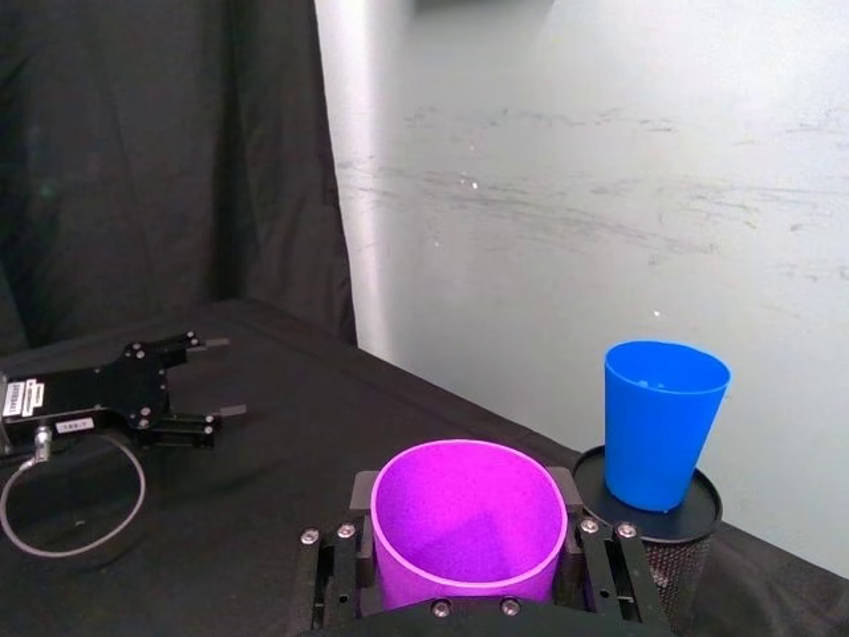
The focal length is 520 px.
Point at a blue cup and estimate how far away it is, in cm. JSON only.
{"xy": [650, 404], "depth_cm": 26.1}
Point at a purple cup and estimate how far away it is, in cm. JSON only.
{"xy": [467, 511], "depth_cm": 16.7}
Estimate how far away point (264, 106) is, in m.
0.867
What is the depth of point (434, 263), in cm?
96.6
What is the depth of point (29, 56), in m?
0.663
